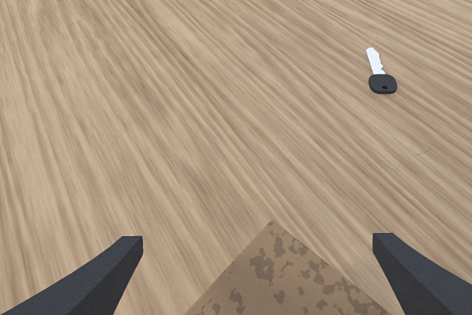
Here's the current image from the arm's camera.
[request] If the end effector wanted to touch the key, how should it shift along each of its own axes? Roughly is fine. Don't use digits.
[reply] Nine centimetres right, four centimetres up, seventeen centimetres forward
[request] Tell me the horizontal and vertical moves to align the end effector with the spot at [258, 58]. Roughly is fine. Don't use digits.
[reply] Zero centimetres right, six centimetres up
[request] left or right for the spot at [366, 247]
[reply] Right
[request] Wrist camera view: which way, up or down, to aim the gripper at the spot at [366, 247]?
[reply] Down
